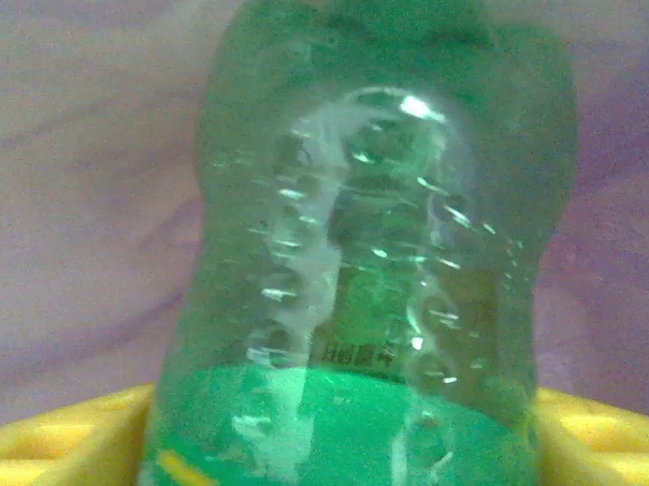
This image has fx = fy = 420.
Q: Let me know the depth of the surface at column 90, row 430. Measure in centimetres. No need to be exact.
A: approx. 7cm
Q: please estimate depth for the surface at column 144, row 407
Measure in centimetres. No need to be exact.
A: approx. 8cm
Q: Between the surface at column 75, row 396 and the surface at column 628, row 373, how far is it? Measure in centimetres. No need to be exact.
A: approx. 34cm
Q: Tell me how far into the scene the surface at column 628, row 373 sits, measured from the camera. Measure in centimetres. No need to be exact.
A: approx. 25cm
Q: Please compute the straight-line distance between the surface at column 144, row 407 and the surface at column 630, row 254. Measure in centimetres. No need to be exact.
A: approx. 28cm
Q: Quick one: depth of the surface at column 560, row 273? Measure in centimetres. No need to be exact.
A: approx. 26cm
